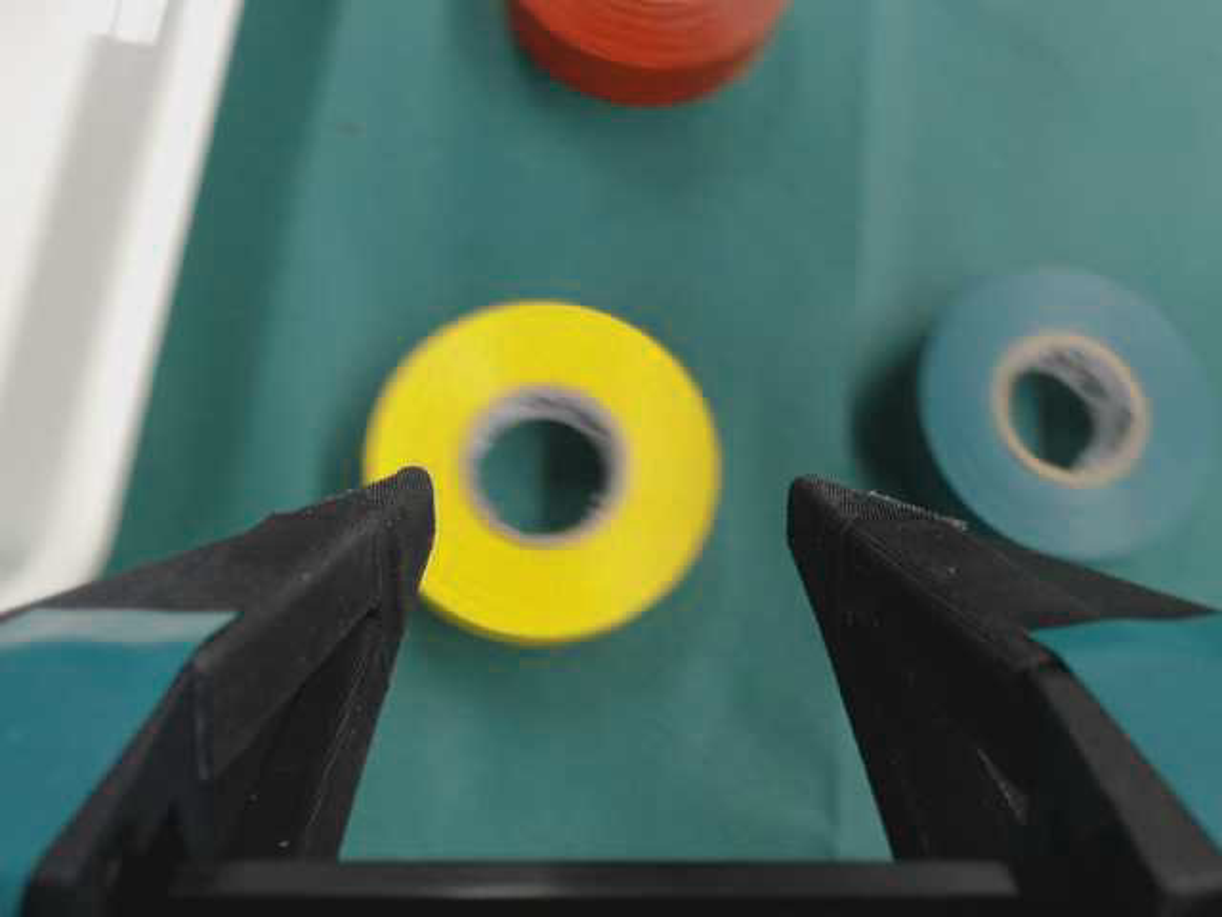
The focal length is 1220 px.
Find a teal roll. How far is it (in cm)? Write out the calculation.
Position in the image: (1072, 325)
Edge pixels: (969, 290), (1162, 532)
Size in the image = √((1162 − 969)² + (532 − 290)²) = 310 px
Real size ≈ 6.9 cm
Depth = focal length × real size / size in the image = 1220 × 6.9 / 310 = 27.2 cm
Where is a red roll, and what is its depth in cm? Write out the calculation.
Position in the image: (631, 52)
Edge pixels: (527, 52), (755, 52)
Size in the image = 755 − 527 = 228 px
Real size ≈ 5.6 cm
Depth = focal length × real size / size in the image = 1220 × 5.6 / 228 = 30.0 cm
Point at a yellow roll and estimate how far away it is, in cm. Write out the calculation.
Position in the image: (520, 362)
Edge pixels: (471, 315), (627, 622)
Size in the image = √((627 − 471)² + (622 − 315)²) = 344 px
Real size ≈ 7.4 cm
Depth = focal length × real size / size in the image = 1220 × 7.4 / 344 = 26.2 cm
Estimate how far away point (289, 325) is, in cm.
27.7
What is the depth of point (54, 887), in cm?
8.7
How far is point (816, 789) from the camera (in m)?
0.265
